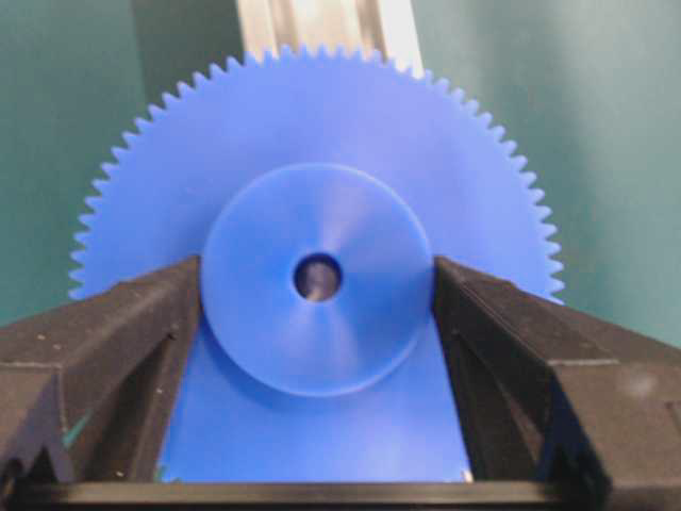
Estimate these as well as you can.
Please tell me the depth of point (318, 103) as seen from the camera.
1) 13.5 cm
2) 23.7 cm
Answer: 1
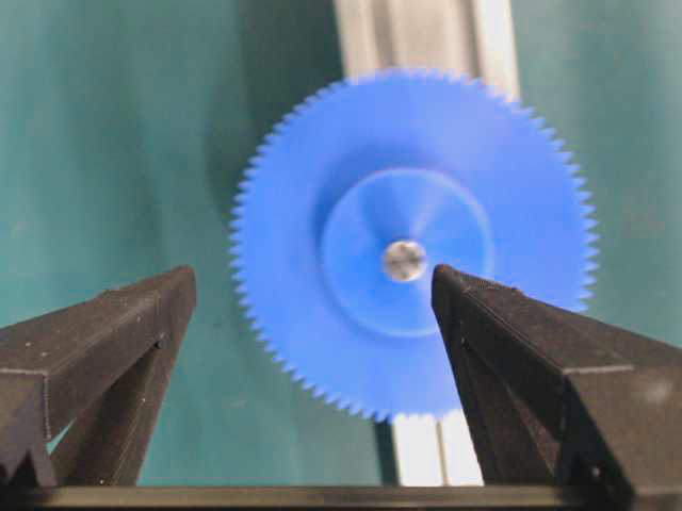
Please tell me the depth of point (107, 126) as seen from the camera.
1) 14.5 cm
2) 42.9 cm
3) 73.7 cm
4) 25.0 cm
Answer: 4
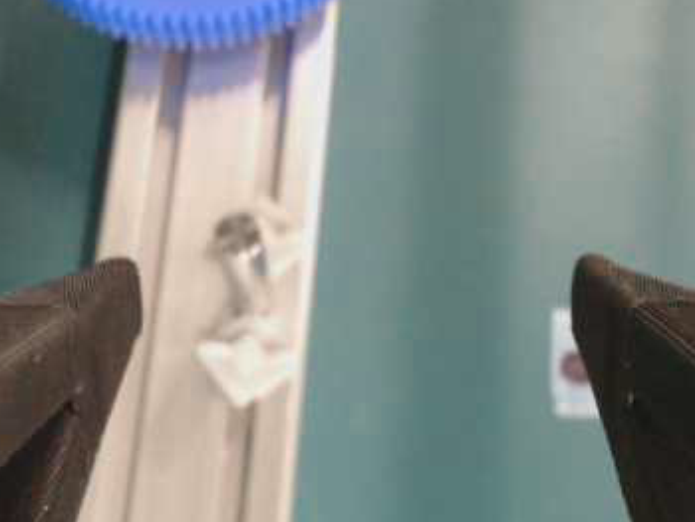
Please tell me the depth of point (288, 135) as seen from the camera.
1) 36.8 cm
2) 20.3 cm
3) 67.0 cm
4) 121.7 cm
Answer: 1
